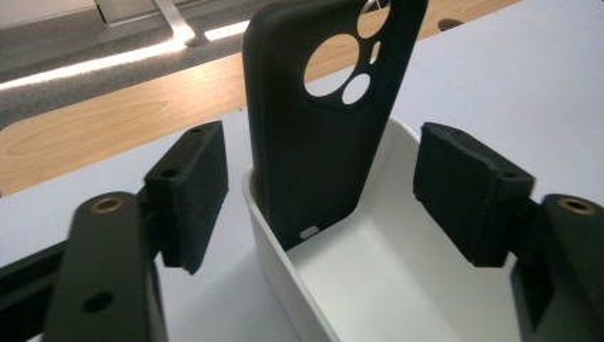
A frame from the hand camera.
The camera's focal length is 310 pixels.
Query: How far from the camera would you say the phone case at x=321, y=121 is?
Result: 5.6 in.
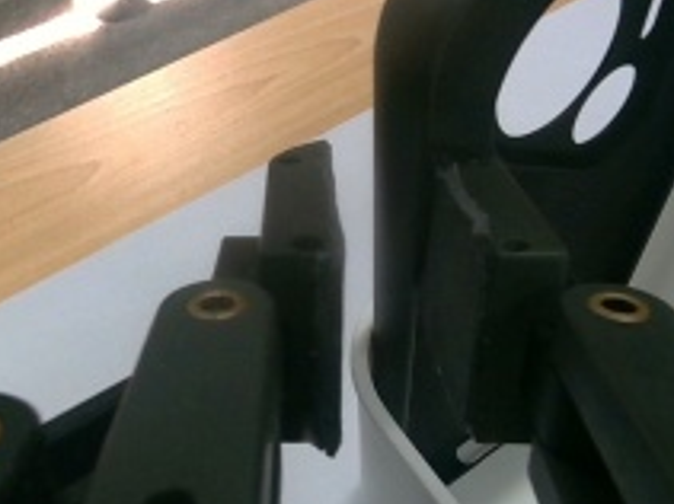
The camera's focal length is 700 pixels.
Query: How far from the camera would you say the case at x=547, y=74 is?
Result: 12.2 in.
